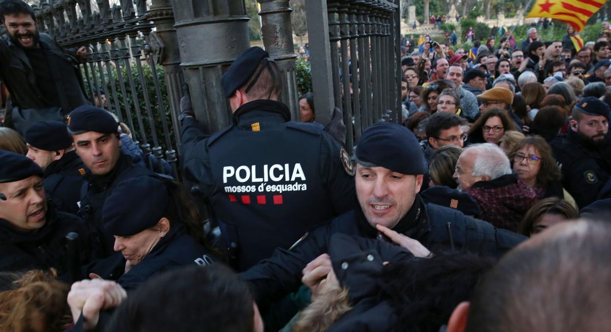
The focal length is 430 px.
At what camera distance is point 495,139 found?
13.8 feet

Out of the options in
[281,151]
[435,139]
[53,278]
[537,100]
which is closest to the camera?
[53,278]

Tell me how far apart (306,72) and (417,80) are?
7.37ft

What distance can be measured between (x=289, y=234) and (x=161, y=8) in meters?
1.51

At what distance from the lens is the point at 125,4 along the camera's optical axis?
8.98 feet

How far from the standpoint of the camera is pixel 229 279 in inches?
39.0

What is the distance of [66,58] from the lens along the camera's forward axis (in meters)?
3.96

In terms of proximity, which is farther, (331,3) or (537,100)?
(537,100)

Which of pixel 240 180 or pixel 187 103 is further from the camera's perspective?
pixel 187 103

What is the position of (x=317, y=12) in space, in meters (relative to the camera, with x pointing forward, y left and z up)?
(2.12, -0.06, 0.76)

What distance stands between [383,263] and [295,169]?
832 millimetres

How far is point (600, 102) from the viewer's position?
3.80 meters

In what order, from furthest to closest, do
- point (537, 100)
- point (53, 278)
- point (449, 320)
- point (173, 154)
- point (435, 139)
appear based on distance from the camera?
point (537, 100) → point (435, 139) → point (173, 154) → point (53, 278) → point (449, 320)

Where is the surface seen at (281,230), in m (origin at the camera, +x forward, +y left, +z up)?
(2.10, 0.12, -0.32)

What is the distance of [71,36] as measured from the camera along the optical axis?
3615mm

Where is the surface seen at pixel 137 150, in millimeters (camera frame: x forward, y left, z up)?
(3451, 1356, 125)

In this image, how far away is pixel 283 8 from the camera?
215cm

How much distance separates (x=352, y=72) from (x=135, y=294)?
2092 millimetres

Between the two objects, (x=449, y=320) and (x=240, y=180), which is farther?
(x=240, y=180)

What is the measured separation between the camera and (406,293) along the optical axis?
3.43 ft

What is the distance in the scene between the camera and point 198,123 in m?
2.44

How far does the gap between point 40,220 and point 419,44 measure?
22494 millimetres

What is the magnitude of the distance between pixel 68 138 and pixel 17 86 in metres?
1.36
